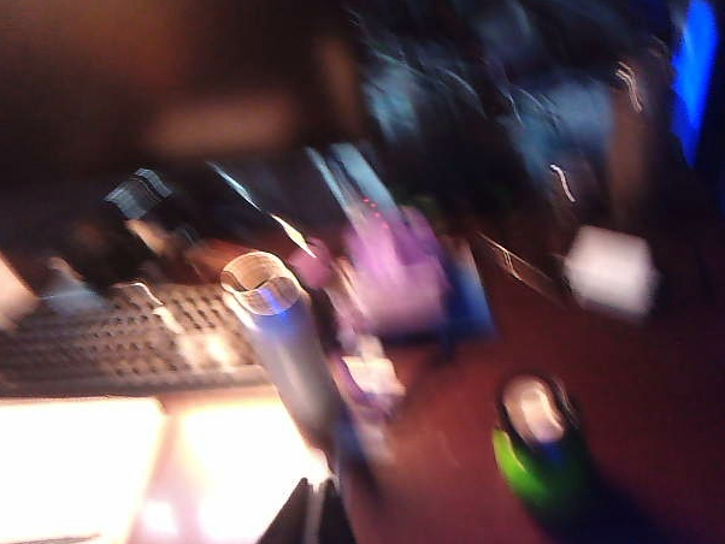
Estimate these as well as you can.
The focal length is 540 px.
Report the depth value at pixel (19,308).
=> It's about 817 mm away.
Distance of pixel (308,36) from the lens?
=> Its depth is about 651 mm.
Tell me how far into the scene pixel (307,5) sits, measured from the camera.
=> Maybe 624 mm.
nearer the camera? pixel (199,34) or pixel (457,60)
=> I'd say pixel (199,34).
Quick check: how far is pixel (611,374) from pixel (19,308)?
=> I'd say 809 mm.
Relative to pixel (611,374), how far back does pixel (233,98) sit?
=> 126 mm, approximately.
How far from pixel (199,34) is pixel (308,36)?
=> ~131 mm
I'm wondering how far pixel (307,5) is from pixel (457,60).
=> Close to 332 mm.
